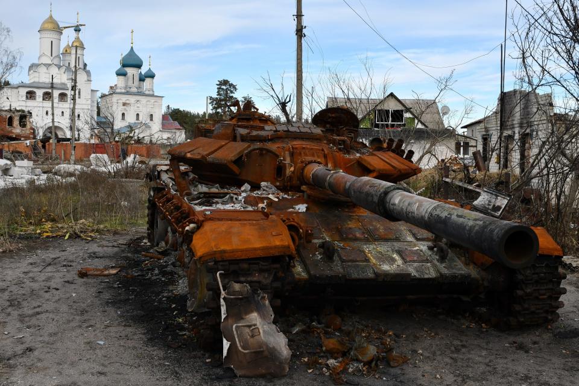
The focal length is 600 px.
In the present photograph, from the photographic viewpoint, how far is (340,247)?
228 inches

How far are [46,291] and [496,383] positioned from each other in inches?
206

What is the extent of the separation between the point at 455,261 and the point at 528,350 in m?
1.02

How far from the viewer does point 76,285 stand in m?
7.62

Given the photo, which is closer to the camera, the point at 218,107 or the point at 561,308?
the point at 561,308

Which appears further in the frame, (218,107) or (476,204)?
(218,107)

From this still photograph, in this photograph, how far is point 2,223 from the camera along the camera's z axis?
35.9ft

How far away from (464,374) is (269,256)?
1.84 m

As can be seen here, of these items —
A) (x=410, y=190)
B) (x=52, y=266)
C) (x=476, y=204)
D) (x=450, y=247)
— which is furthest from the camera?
(x=52, y=266)

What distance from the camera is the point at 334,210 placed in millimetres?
6590

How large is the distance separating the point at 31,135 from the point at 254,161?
4494 cm

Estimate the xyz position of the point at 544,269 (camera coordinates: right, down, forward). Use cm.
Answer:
(240, 72, 565)

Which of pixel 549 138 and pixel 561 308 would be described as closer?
pixel 561 308

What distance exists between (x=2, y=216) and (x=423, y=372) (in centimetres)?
930

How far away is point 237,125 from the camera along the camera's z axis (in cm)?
768

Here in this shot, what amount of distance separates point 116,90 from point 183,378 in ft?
236

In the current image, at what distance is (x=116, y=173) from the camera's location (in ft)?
68.4

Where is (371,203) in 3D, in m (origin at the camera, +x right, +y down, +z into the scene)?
(0.60, 0.08, 4.40)

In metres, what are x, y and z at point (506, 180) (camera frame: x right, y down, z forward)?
(3.90, -0.22, 10.75)

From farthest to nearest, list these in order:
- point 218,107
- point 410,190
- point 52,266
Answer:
1. point 218,107
2. point 52,266
3. point 410,190

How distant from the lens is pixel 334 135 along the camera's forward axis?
8125 mm

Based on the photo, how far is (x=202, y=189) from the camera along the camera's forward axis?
23.0 feet

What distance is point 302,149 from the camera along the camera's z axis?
6.82m
